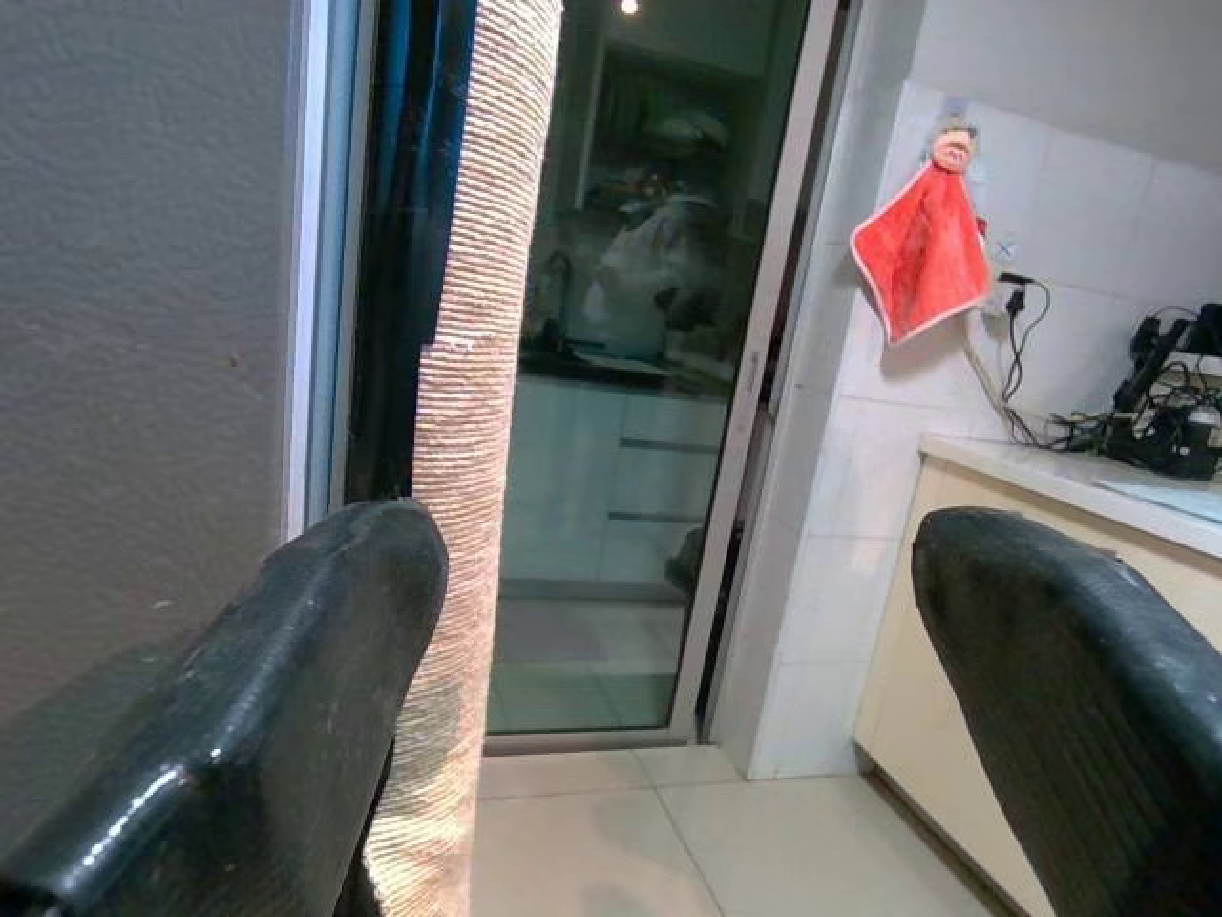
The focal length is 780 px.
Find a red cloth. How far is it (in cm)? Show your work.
Pixel: (919, 249)
Endpoints: (900, 193), (948, 316)
Size in pixels = sqrt((948 - 900)^2 + (316 - 193)^2) = 132 px
Physical size: about 20.1 cm
Depth = focal length * physical size / size in pixels = 780 * 20.1 / 132 = 118.8 cm
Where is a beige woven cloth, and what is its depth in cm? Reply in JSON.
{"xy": [461, 482], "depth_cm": 15.2}
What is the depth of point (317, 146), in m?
0.13
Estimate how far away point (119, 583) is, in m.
0.13
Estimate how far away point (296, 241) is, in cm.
12.9
